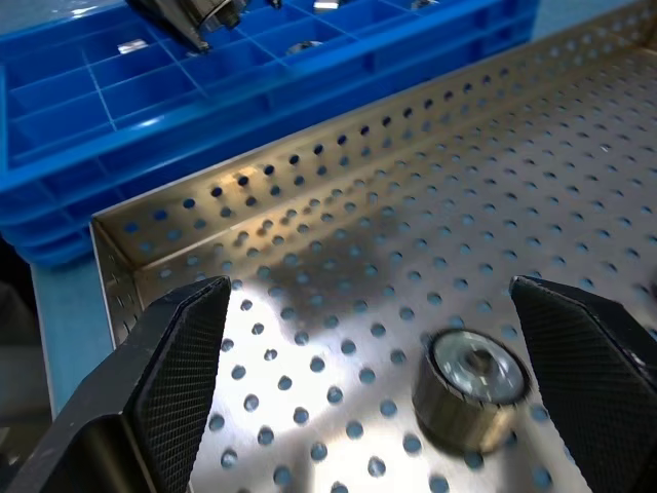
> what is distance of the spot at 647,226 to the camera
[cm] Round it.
About 19 centimetres
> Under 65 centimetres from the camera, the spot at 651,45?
Yep
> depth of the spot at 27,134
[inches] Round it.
About 10 inches
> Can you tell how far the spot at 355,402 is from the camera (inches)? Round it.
About 6 inches
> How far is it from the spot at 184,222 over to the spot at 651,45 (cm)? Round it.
About 35 centimetres
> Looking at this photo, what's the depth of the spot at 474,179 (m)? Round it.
About 0.23 metres
